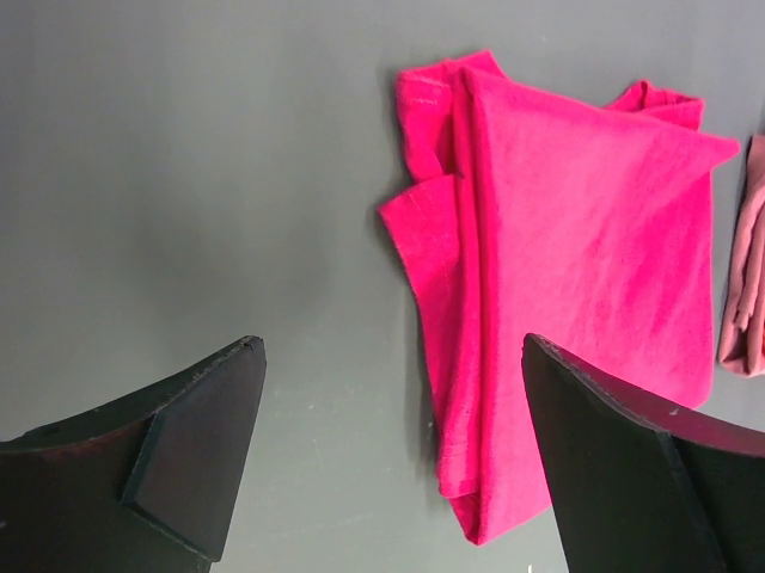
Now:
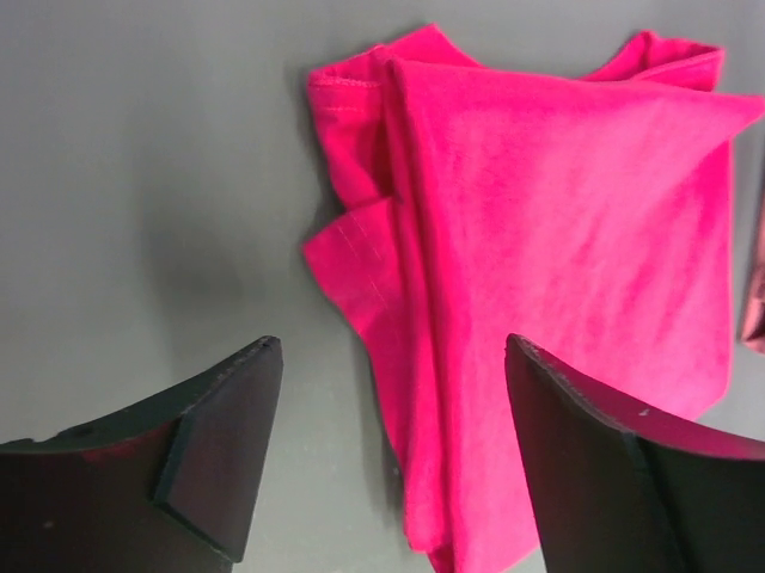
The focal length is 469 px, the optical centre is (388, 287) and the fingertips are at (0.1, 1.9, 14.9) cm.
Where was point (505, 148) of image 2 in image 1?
[542, 147]
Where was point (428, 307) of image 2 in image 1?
[479, 268]
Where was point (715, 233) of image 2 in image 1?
[699, 249]
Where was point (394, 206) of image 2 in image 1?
[455, 181]
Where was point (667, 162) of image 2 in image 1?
[661, 182]
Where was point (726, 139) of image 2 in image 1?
[707, 170]
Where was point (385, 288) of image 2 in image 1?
[443, 248]
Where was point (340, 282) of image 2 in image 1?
[406, 239]
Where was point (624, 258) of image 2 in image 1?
[626, 257]
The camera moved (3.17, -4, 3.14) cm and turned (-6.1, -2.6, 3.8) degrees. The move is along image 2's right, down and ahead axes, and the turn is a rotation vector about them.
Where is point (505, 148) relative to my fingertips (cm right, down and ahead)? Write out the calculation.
Same point in image 1: (542, 147)
Lens distortion: small
Without the rotation = (542, 147) rotated by (6.1, 2.6, -3.8) degrees = (561, 76)
Disparity in y = 76 - 148 = -72 px
Pixels from centre = 76 - 287 = -211 px
Depth = (focal length · move down - pixels from centre · move ahead) / disparity = (469 · (-4) - (-211) · 3.14) / (-72) = (-1876 - (-662.54)) / (-72) = -1213.46 / (-72) = 16.9 cm
Right of the camera = (x - centre x) · depth / focal length = (505 - 388) · 16.9 / 469 = 4.2 cm
Down from the camera = (y - centre y) · depth / focal length = (148 - 287) · 16.9 / 469 = -5.0 cm
From the fingertips = (right, down, depth) - fingertips = (4.2, -5.0, 16.9) - (0.1, 1.9, 14.9) = (4.1, -6.9, 2.0) cm
Would closing now pinch that exact spot? no
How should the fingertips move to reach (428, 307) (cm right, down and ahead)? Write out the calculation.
Same point in image 1: (479, 268)
Lens distortion: small
Without the rotation = (479, 268) rotated by (6.1, 2.6, -3.8) degrees = (499, 210)
Disparity in y = 210 - 307 = -97 px
Pixels from centre = 210 - 287 = -77 px
Depth = (focal length · move down - pixels from centre · move ahead) / disparity = (469 · (-4) - (-77) · 3.14) / (-97) = (-1876 - (-241.78)) / (-97) = -1634.22 / (-97) = 16.8 cm
Right of the camera = (x - centre x) · depth / focal length = (428 - 388) · 16.8 / 469 = 1.4 cm
Down from the camera = (y - centre y) · depth / focal length = (307 - 287) · 16.8 / 469 = 0.7 cm
From the fingertips = (right, down, depth) - fingertips = (1.4, 0.7, 16.8) - (0.1, 1.9, 14.9) = (1.3, -1.2, 1.9) cm
Would closing now pinch that exact spot? no
